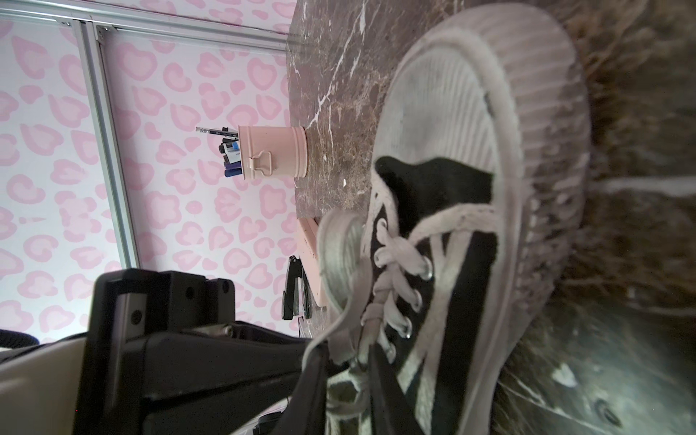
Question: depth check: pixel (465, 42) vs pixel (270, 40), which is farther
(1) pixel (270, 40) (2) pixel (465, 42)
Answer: 1

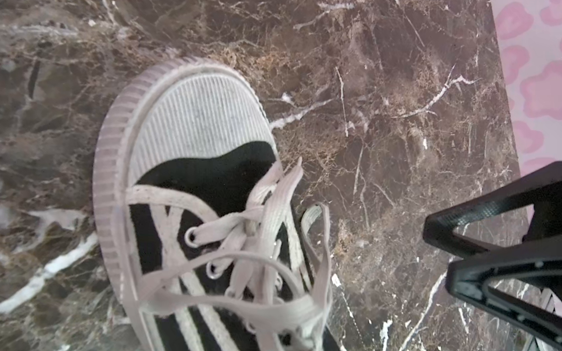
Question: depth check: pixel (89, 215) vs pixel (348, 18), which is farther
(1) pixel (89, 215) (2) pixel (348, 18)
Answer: 2

